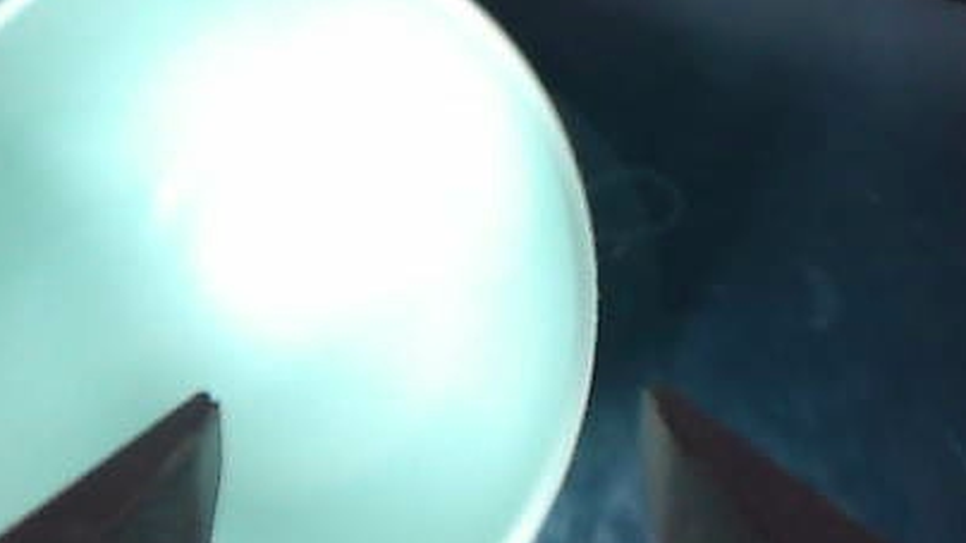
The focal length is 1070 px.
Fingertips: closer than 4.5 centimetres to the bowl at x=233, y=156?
no
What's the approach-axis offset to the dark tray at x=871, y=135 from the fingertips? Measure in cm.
About 7.9 centimetres along the axis.
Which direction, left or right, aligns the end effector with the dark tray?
Going by the photo, right.
